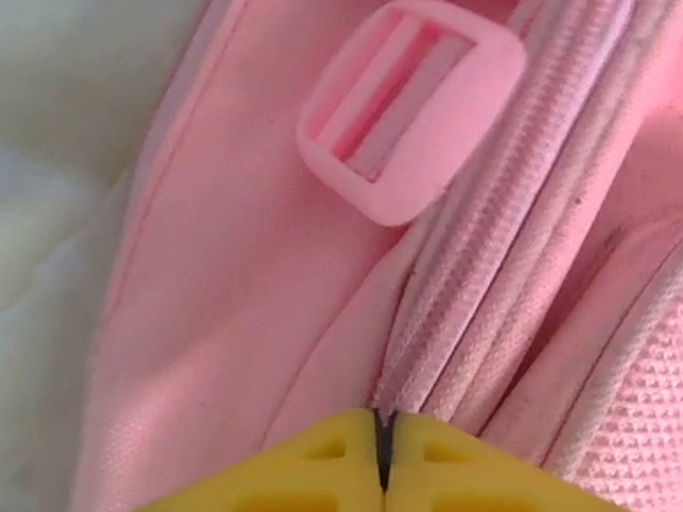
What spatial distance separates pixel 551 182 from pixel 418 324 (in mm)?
28

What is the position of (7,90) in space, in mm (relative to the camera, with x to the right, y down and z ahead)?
(-64, -32, 135)

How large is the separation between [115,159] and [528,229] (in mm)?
88

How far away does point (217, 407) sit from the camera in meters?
0.128

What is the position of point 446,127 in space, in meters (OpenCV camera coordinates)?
(0.015, -0.018, 0.095)

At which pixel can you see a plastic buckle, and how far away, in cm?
(400, 109), 10.0 cm

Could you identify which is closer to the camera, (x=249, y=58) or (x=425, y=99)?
(x=425, y=99)

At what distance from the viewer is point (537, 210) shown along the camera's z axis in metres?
0.096

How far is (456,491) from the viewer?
7.2cm

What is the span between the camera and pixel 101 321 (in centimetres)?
13.2

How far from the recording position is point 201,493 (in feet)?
0.238

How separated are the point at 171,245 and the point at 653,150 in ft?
0.290

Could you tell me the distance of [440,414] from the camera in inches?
3.81

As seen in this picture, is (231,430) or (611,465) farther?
(231,430)

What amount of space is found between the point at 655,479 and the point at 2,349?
0.394ft

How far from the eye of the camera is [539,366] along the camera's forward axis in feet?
0.336

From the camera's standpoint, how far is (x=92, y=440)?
0.130 m
